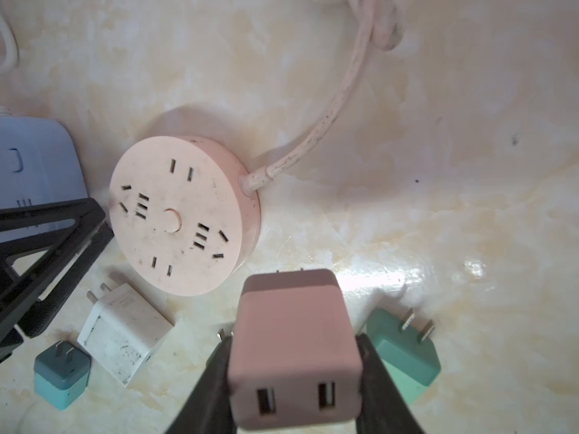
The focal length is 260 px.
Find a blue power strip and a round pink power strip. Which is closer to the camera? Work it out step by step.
Blue power strip: at (18, 172), depth ~ 19.2 cm
Round pink power strip: at (181, 212), depth ~ 16.5 cm
Compare the depths: 16.5 < 19.2
Answer: round pink power strip
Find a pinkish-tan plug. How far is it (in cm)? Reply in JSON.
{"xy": [291, 315], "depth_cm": 8.5}
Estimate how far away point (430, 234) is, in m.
0.157
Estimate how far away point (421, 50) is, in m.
0.138
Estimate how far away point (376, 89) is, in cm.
14.8
